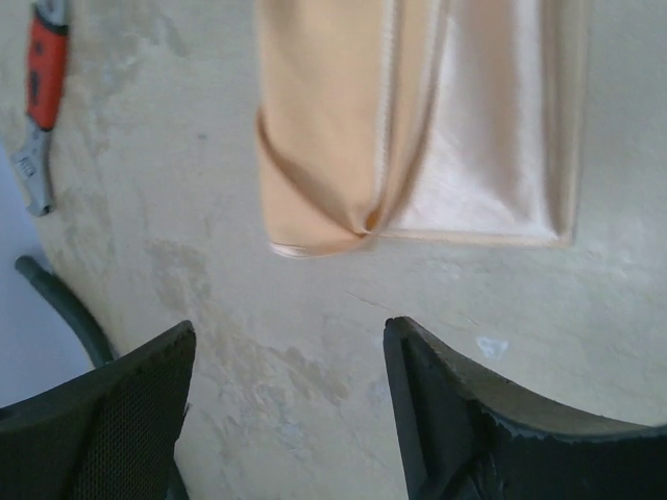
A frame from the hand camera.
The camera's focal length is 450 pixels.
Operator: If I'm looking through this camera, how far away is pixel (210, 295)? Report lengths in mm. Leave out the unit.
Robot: 375
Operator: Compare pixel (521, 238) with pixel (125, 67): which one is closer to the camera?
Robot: pixel (521, 238)
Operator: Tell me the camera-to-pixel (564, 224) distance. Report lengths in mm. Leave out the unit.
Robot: 208
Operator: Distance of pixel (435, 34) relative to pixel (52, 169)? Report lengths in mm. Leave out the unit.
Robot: 405
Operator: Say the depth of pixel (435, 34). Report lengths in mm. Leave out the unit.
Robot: 209
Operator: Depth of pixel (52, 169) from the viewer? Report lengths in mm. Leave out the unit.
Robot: 441
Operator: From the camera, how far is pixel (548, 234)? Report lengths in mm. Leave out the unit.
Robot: 214
